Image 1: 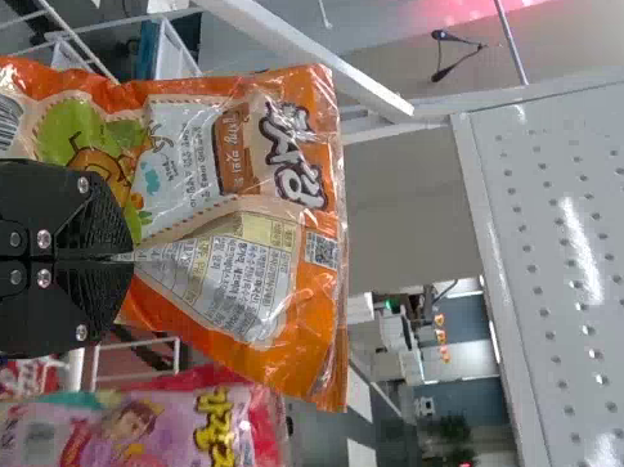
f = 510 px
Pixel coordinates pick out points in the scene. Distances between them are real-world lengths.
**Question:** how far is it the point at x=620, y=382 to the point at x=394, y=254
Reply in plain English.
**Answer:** The point at x=620, y=382 and the point at x=394, y=254 are 163.1 centimetres apart.

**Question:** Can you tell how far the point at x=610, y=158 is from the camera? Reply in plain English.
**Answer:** Along the camera's viewing axis, the point at x=610, y=158 is 38.2 centimetres out.

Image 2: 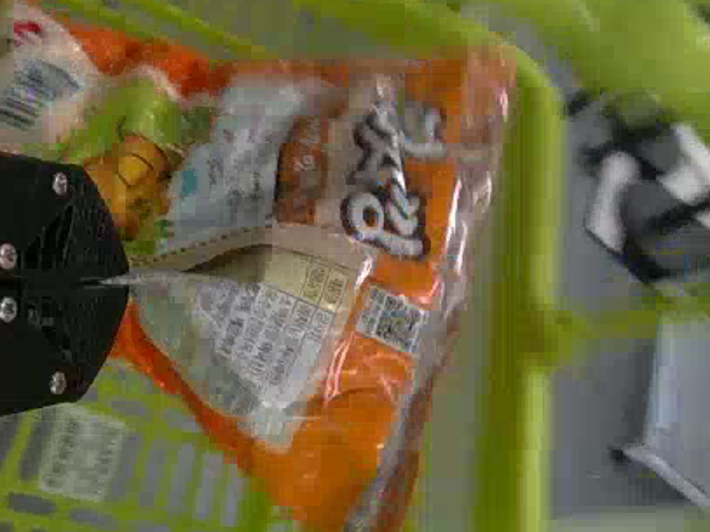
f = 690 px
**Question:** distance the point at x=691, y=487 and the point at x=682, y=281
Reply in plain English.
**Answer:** The estimated distance from the point at x=682, y=281 to the point at x=691, y=487 is 66.1 centimetres.

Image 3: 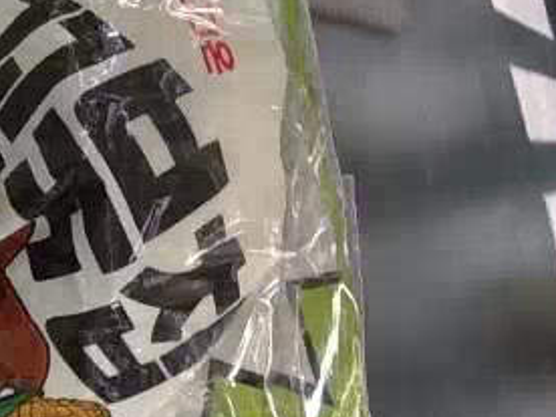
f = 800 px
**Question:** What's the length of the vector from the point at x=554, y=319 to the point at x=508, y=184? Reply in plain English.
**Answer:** The segment joining the point at x=554, y=319 and the point at x=508, y=184 has a length of 89.3 centimetres.

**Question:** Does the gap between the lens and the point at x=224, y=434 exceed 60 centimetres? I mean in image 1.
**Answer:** nope

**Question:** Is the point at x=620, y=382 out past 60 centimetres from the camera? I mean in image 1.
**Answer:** nope

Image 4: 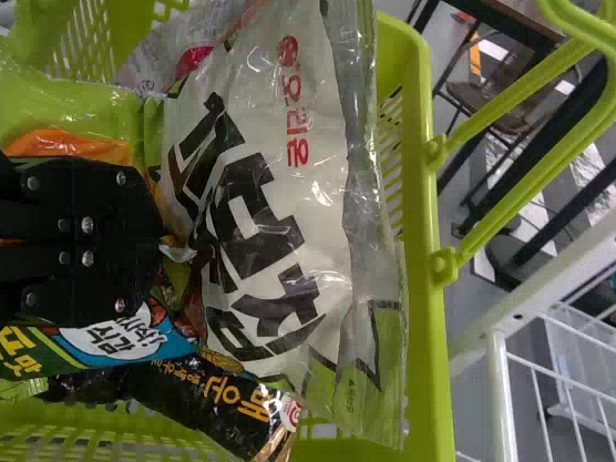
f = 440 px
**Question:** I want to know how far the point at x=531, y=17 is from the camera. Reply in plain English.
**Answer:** The point at x=531, y=17 lies at roughly 107.2 centimetres from the camera.

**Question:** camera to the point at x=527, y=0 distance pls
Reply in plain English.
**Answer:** From the lens, the point at x=527, y=0 is about 124.4 centimetres away.

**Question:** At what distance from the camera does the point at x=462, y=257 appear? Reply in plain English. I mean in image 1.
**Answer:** From where the picture was taken, the point at x=462, y=257 is about 201.5 centimetres away.

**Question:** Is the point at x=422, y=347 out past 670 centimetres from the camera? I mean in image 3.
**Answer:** nope

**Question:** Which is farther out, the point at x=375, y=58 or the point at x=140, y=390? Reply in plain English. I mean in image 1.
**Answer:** As for the point at x=375, y=58 and the point at x=140, y=390, the farther away is the point at x=375, y=58.

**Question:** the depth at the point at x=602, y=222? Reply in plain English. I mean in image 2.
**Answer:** Seen from the camera, the point at x=602, y=222 lies at a depth of 201.8 centimetres.

